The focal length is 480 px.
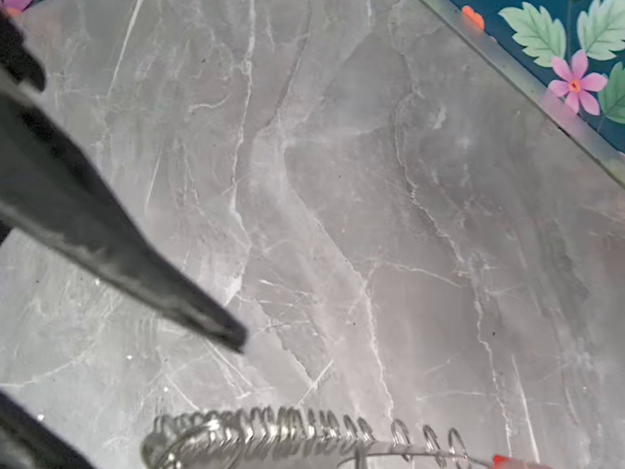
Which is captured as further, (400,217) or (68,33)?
(68,33)

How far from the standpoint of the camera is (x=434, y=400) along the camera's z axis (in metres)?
0.338

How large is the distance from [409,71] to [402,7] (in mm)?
79

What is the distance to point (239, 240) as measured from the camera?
414 mm

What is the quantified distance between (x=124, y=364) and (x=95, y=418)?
0.041 metres

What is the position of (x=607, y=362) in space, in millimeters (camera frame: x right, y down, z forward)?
(225, 91, 332)

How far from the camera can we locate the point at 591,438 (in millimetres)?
313

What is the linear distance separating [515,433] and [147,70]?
45.6 centimetres

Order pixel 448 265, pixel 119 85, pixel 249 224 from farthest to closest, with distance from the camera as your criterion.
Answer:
1. pixel 119 85
2. pixel 249 224
3. pixel 448 265

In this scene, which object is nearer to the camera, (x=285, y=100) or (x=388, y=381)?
(x=388, y=381)

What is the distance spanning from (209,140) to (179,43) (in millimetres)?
118

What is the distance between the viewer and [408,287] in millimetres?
377

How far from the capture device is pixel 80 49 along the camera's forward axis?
526 millimetres

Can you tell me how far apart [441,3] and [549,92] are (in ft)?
0.495

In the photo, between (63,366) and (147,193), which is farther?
(147,193)

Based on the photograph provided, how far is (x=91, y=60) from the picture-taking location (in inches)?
20.42

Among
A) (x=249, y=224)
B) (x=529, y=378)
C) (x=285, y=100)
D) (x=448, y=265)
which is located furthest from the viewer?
(x=285, y=100)

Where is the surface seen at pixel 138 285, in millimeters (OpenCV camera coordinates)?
(-25, 7, 74)

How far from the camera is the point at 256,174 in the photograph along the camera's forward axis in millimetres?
440

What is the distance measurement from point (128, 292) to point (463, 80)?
44.3cm

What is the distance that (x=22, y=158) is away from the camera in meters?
0.073

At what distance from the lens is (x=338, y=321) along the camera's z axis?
0.374m

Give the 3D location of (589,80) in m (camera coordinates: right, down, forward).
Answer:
(0.250, -0.129, 0.415)
